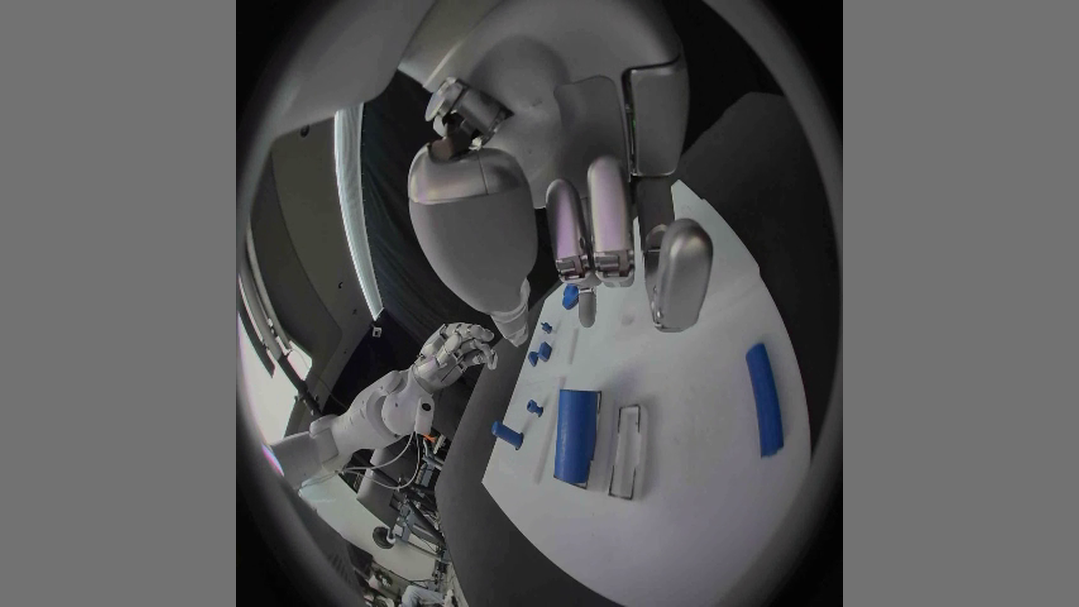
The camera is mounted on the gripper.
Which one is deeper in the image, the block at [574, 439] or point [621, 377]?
point [621, 377]
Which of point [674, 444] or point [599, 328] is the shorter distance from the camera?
point [674, 444]
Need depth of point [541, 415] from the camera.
20.7 centimeters
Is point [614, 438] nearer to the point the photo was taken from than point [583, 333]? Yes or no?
yes
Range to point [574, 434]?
11.4 centimeters
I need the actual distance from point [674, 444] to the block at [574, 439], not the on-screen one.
7.3 centimeters
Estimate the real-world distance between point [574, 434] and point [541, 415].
10.4 centimeters
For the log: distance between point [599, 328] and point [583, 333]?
3.0 centimeters
